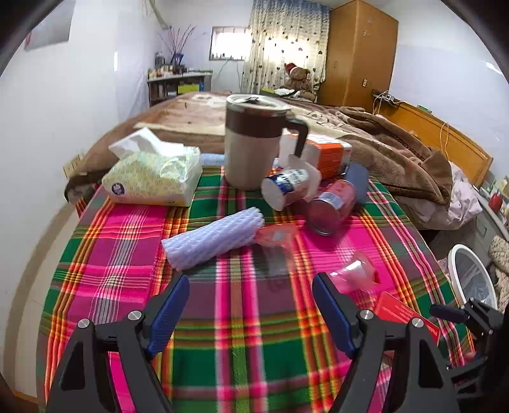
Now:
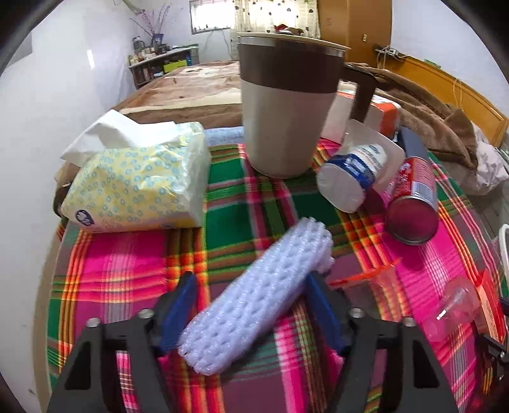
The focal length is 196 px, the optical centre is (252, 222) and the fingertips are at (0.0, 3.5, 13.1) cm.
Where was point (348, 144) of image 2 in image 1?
[286, 169]
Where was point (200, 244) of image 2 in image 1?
[186, 215]
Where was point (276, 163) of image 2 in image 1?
[242, 180]
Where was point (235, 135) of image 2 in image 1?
[221, 160]
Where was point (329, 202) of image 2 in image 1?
[268, 204]
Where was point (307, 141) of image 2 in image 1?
[260, 168]
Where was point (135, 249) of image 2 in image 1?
[146, 213]
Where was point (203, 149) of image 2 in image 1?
[198, 165]
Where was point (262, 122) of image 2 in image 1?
[233, 153]
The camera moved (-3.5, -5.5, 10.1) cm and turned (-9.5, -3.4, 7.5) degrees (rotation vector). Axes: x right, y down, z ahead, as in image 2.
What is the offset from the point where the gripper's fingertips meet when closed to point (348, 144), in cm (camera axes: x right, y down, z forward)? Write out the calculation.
Match in image 1: (286, 169)
Lens distortion: too large to triangulate
Depth by eye ≈ 14.2 cm
Right of the camera ≈ 8.2 cm
Down from the camera ≈ -6.6 cm
Offset = (right, down, depth) - fingertips = (8.2, -6.6, 14.2) - (0.0, 3.5, 13.1) = (8.2, -10.1, 1.1) cm
Would closing now pinch that exact spot? no
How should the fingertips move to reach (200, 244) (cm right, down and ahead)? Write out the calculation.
Match in image 1: (186, 215)
Lens distortion: small
Without the rotation = (186, 215) rotated by (9.5, 3.4, -7.5) degrees = (195, 190)
Disparity in y = 190 - 244 = -54 px
Pixels from centre = 190 - 222 = -32 px
Depth = (focal length × move down - pixels from centre × move ahead) / disparity = (196 × (-5.5) - (-32) × 10.1) / (-54) = (-1078 - (-323.2)) / (-54) = -754.8 / (-54) = 14.0 cm
Right of the camera = (x - centre x) × depth / focal length = (200 - 252) × 14.0 / 196 = -3.7 cm
Down from the camera = (y - centre y) × depth / focal length = (244 - 222) × 14.0 / 196 = 1.6 cm
Offset = (right, down, depth) - fingertips = (-3.7, 1.6, 14.0) - (0.0, 3.5, 13.1) = (-3.7, -1.9, 0.9) cm
Would closing now pinch that exact spot? maybe
